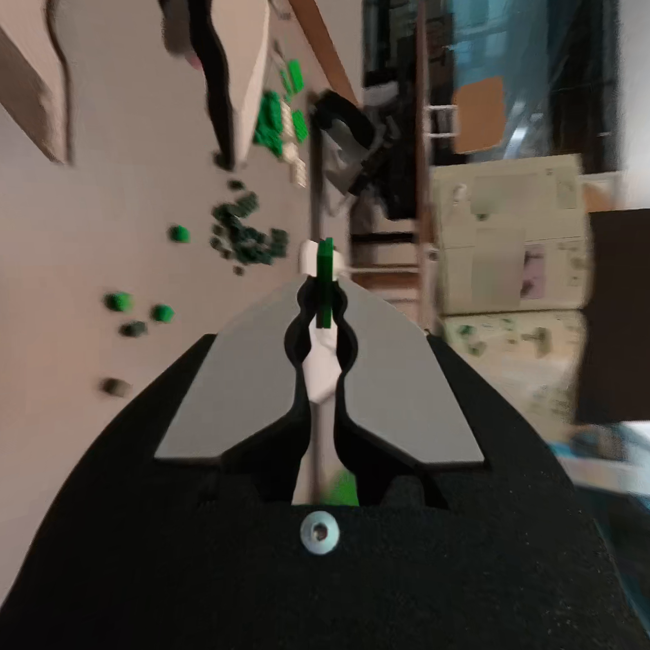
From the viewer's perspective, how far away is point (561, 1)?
3.27 metres

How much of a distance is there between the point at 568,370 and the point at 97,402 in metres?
0.51

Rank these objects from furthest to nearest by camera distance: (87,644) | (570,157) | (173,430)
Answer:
(570,157), (173,430), (87,644)

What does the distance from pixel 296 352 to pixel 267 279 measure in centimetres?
27.6

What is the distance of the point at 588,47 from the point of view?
10.490ft

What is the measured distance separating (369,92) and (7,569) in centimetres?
267.8

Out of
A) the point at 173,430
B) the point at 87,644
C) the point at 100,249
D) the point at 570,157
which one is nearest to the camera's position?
the point at 87,644

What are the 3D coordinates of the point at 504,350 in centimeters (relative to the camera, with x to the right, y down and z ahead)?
(21.6, 2.9, 40.5)

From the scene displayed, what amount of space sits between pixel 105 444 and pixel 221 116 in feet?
0.37

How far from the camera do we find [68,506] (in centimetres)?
5.7

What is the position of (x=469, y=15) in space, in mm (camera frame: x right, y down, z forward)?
(1678, -3628, 3633)

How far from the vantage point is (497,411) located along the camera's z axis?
7.5cm

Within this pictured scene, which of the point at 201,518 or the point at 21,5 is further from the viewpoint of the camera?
the point at 21,5

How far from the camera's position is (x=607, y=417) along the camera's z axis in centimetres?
46.3

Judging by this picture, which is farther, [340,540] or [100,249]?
[100,249]

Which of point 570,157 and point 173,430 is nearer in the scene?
point 173,430

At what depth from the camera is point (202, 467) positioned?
64mm

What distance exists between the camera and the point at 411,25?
3.79 meters

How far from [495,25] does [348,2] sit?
14.975 feet

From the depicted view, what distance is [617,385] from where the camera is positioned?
44.9 cm

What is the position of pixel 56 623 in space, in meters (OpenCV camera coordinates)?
(-0.033, 0.037, 0.043)

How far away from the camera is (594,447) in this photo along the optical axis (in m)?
3.40

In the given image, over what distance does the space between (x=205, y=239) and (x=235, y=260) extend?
0.136 feet
